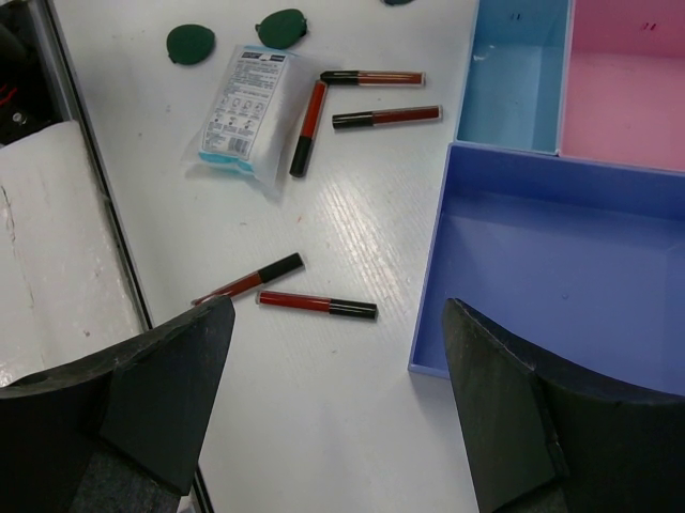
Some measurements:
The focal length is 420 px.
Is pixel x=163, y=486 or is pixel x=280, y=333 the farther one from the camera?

pixel x=280, y=333

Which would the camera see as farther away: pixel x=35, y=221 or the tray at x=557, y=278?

pixel x=35, y=221

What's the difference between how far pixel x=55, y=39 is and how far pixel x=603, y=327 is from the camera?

17 centimeters

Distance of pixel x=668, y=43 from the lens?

37 centimeters

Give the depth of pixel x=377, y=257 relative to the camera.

37 centimeters

